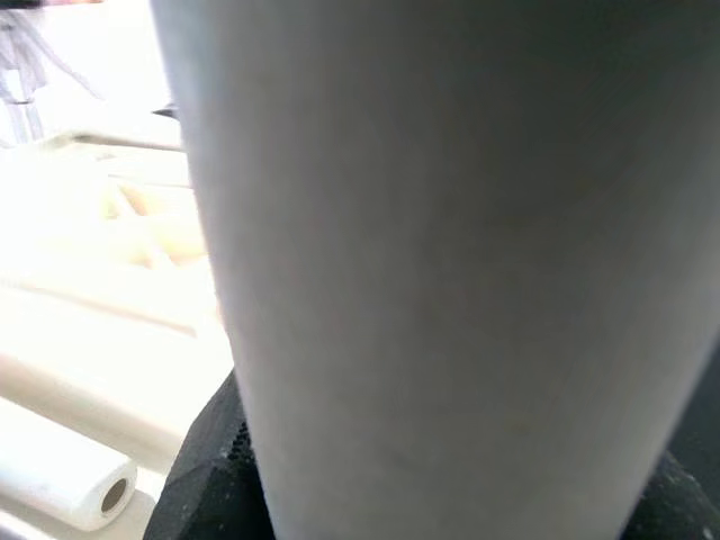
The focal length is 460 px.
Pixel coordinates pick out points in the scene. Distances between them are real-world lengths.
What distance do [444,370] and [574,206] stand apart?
0.02 meters

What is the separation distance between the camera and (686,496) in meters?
0.06

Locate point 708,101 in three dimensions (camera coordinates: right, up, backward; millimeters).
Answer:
(31, 15, -40)

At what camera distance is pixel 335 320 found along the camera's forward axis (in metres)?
0.05

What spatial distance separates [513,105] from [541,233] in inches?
0.49

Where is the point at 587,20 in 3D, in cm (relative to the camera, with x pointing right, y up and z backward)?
(1.9, 2.1, -3.7)

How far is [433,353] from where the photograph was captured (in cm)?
4.9

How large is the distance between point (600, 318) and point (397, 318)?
21 millimetres

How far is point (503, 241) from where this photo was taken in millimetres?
44

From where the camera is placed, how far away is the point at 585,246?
0.04m

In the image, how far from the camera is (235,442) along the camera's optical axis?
0.202 ft

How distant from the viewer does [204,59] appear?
0.145 feet

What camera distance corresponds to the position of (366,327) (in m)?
0.05

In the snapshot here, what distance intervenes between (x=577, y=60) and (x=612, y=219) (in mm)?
15

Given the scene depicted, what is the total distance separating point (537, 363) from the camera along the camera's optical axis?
0.05m

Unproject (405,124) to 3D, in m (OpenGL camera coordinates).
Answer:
(0.004, 0.013, -0.041)

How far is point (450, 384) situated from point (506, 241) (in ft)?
0.06
